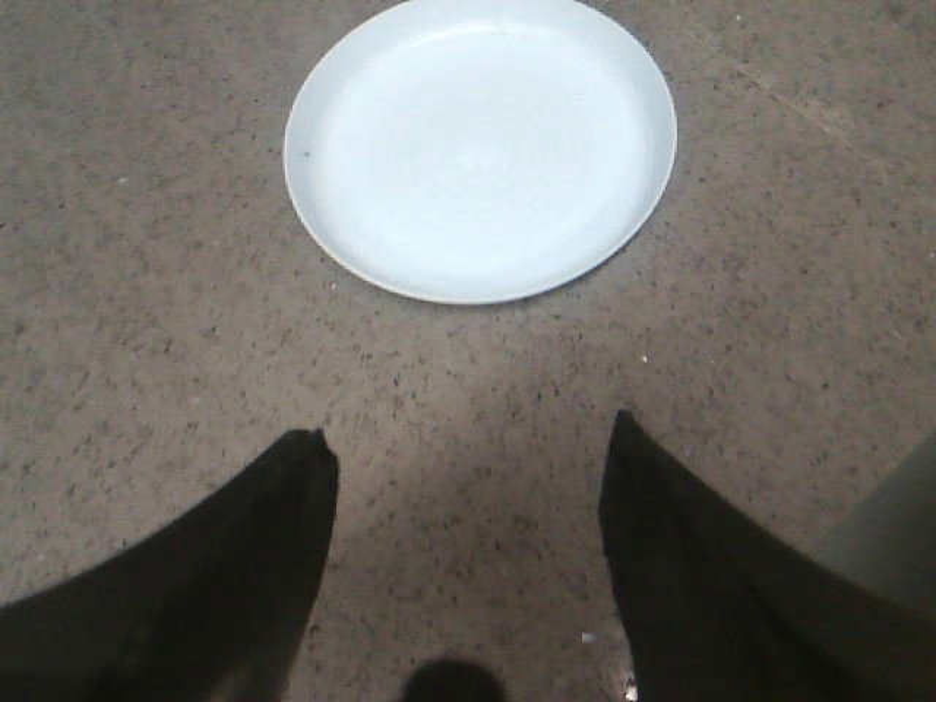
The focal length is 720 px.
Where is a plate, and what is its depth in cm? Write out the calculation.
Location: (478, 146)
Edge pixels: (284, 152), (674, 152)
Size in pixels = 674 - 284 = 390 px
True size ≈ 18.3 cm
Depth = focal length · true size / size in pixels = 720 · 18.3 / 390 = 33.8 cm
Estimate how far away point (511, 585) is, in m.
0.27
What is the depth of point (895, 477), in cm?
27.4
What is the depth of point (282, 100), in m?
0.38
